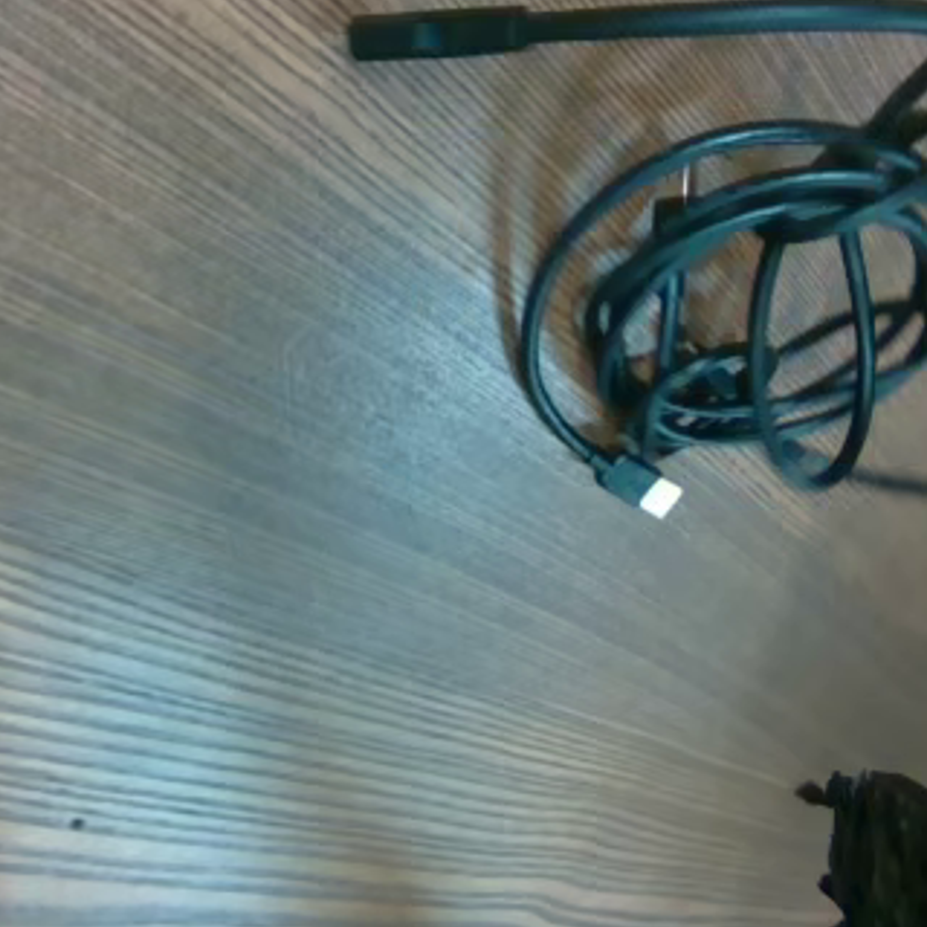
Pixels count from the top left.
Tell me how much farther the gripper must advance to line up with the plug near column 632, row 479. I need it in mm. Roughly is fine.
225
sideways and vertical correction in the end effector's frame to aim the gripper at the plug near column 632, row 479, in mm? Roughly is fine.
77 to the right, 73 down
